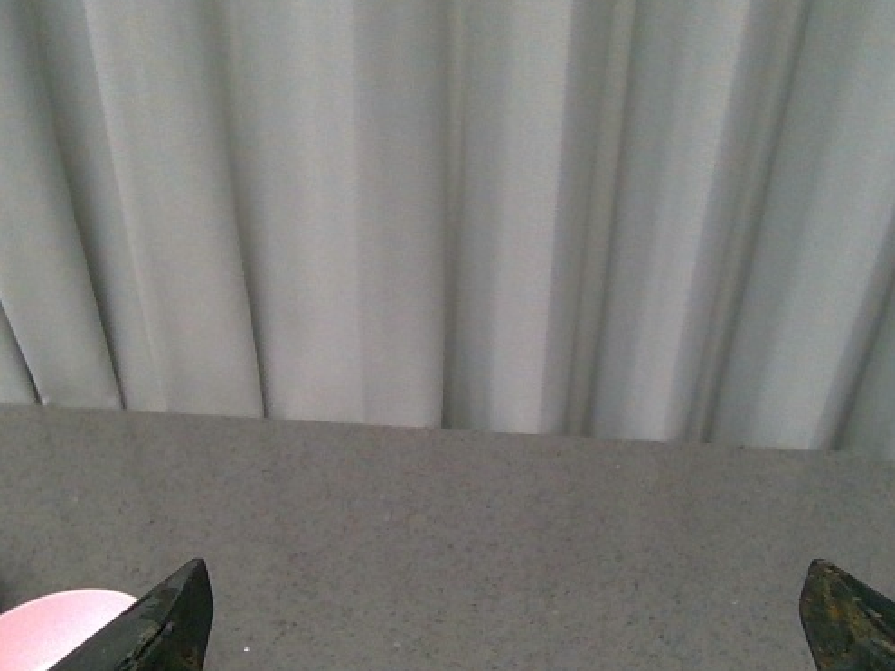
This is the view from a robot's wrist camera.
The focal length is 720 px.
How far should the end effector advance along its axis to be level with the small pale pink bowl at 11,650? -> 22.2 cm.
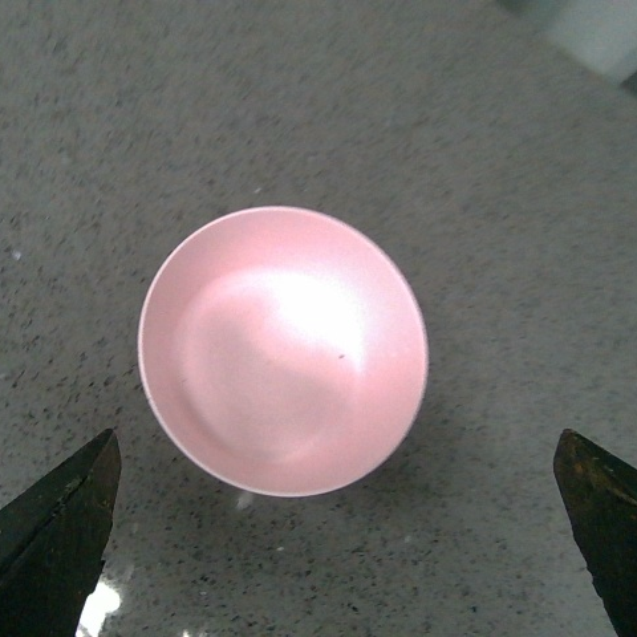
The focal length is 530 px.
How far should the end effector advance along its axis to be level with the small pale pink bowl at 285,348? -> 14.7 cm.
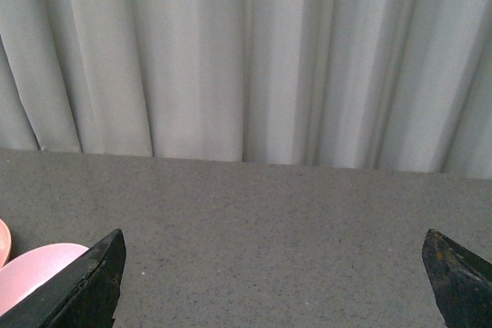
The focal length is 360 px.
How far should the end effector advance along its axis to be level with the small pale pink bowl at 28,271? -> 22.5 cm.
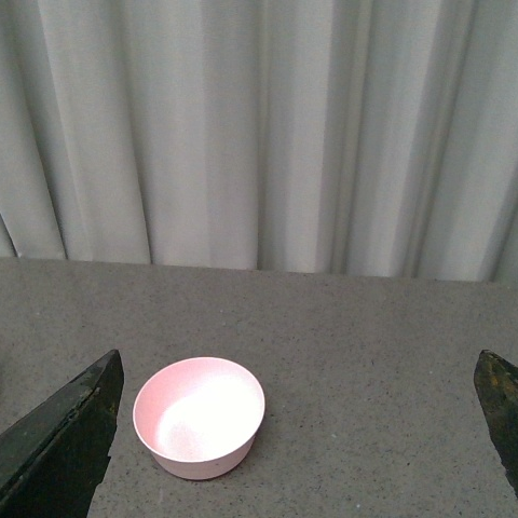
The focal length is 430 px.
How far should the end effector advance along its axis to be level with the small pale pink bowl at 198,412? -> 23.8 cm.
